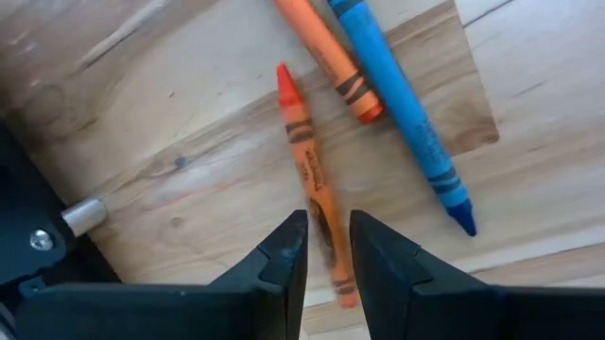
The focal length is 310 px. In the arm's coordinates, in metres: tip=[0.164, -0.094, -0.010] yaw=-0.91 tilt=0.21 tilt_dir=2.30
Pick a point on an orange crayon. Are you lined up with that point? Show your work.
Orange crayon: pixel (312, 175)
Spot straight below the gripper: (333, 223)
Gap right in the picture ≈ -0.008 m
Gap up in the picture ≈ 0.019 m
Picture right, in the arm's axes = (cos(yaw), sin(yaw)) = (cos(-0.91), sin(-0.91)) = (0.614, -0.790)
Picture up, in the arm's axes = (-sin(yaw), cos(yaw)) = (0.790, 0.614)
Move = gap right × picture right + gap up × picture up = -0.008 × (0.614, -0.790) + 0.019 × (0.790, 0.614) = (0.010, 0.018) m
New position = tip + move = (0.164, -0.094) + (0.010, 0.018) = (0.174, -0.076) m
Length of the move = √(0.010² + 0.018²) = 0.021 m
Lined up (within 0.02 m)? 0.021 ≥ 0.02, so no
